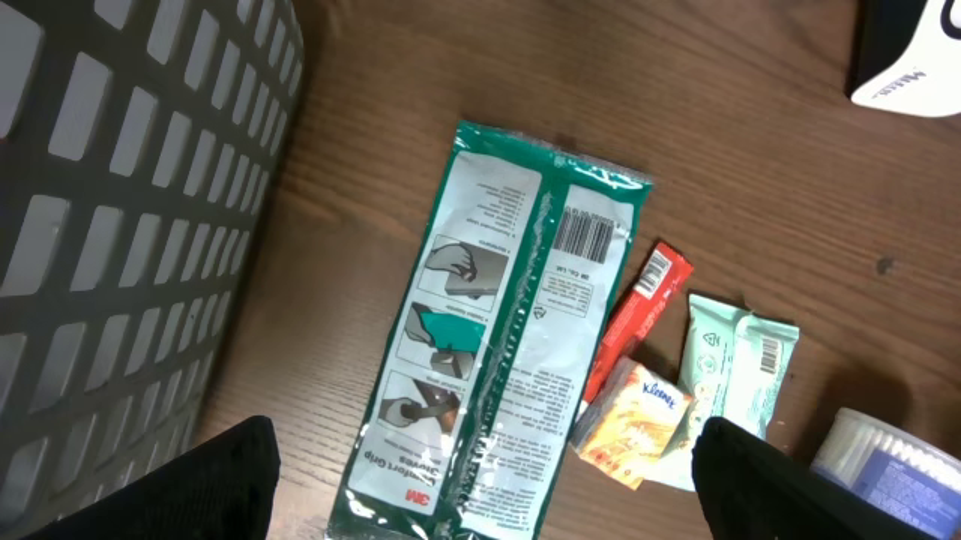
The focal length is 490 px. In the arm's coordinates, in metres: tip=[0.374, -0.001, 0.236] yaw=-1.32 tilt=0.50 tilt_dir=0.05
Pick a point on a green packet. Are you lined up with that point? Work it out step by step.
Green packet: pixel (532, 225)
Going straight down, the gripper lands at: (445, 333)
Offset right in the image ≈ 0.056 m
Offset up in the image ≈ 0.071 m
Image right, in the arm's axes = (cos(yaw), sin(yaw)) = (cos(-1.32), sin(-1.32)) = (0.248, -0.969)
Image up, in the arm's axes = (-sin(yaw), cos(yaw)) = (0.969, 0.248)
Move = offset right × image right + offset up × image up = 0.056 × (0.248, -0.969) + 0.071 × (0.969, 0.248) = (0.083, -0.037) m
Goal = tip + move = (0.374, -0.001) + (0.083, -0.037) = (0.457, -0.038) m
Distance to move = √(0.083² + (-0.037)²) = 0.091 m
Lined up (within 0.02 m)? 0.091 ≥ 0.02, so no
